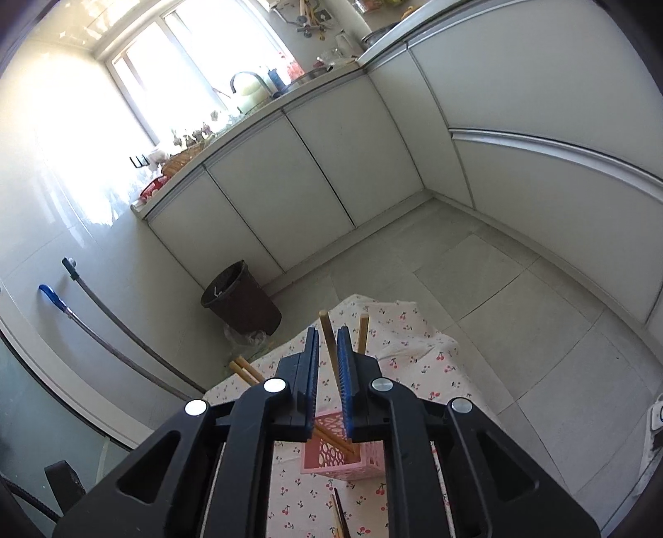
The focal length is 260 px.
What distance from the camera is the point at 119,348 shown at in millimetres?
562

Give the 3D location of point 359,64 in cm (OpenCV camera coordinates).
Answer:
(13.5, -87.6, 79.7)

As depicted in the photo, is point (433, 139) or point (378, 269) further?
point (378, 269)

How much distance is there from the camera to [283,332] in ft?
3.47

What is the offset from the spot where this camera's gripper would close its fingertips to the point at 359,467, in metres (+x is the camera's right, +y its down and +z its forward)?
(0.031, 0.157, 0.069)

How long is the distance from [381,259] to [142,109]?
1896 millimetres

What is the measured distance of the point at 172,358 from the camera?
769 millimetres

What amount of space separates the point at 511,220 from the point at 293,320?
0.92m

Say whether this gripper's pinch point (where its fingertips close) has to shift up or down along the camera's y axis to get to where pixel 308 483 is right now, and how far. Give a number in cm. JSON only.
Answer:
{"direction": "down", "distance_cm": 27.4}

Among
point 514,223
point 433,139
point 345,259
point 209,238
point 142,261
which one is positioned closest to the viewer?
point 514,223

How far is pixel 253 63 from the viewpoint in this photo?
1171 millimetres

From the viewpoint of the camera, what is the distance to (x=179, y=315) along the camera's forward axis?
929 millimetres

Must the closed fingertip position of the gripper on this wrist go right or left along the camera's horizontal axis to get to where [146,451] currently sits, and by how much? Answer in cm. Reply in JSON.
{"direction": "left", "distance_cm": 4.5}

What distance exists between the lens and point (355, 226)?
1.19 metres

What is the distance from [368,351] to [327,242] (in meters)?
0.84

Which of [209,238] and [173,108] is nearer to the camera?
[209,238]

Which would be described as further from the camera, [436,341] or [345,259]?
[345,259]

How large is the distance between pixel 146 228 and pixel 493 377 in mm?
1412

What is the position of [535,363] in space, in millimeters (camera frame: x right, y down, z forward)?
(492, 213, 423)

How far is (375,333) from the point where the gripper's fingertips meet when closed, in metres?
0.32

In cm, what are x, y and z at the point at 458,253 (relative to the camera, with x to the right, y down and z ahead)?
(48.0, -7.3, 84.4)

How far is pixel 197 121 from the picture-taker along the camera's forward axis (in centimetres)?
130.0

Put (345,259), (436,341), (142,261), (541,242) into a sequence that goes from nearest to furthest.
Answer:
(436,341)
(541,242)
(142,261)
(345,259)

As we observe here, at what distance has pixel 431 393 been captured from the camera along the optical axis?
1.008ft

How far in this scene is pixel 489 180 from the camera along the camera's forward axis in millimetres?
630

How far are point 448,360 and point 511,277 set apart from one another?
500mm

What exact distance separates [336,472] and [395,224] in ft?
3.81
